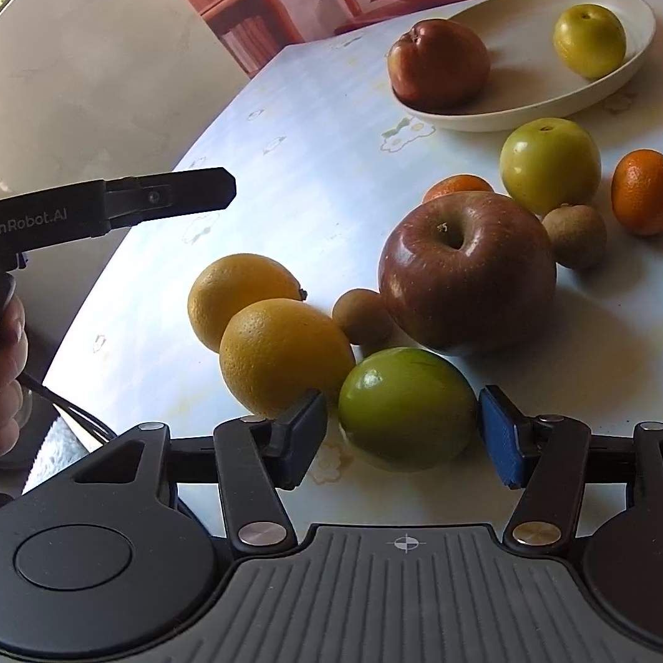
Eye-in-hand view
In the picture, if the red apple @ (469,272) slid a little to the right, would the sideways gap between the red apple @ (469,272) and the kiwi @ (576,231) widen?

No

If the image were mirrored left to right before planning, on which side, left or right, would the kiwi @ (576,231) appear?

Left

Someone directly behind the camera, looking where it looks, wants to face the red apple @ (469,272). Should they turn left or right?

Right

